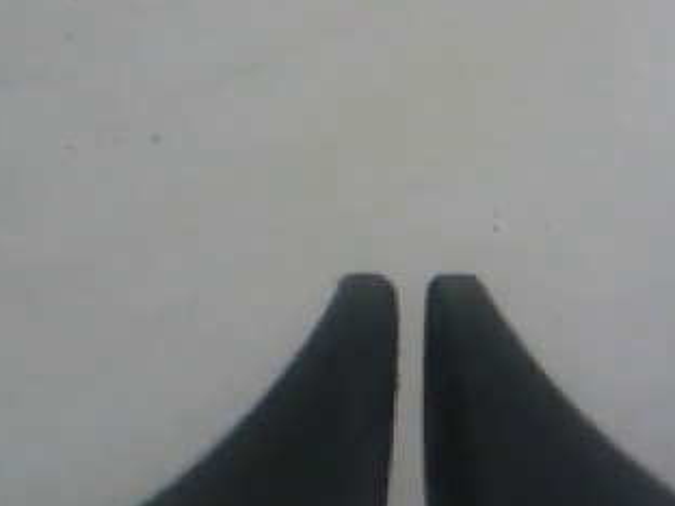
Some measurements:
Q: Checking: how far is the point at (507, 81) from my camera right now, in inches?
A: 12.4 inches
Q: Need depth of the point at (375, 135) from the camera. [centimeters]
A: 29.8 centimeters
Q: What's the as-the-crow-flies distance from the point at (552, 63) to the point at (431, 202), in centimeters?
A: 6.5 centimeters
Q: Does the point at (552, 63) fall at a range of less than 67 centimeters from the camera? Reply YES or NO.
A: YES
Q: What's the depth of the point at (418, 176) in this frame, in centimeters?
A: 29.8 centimeters
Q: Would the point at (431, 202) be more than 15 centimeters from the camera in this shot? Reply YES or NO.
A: YES
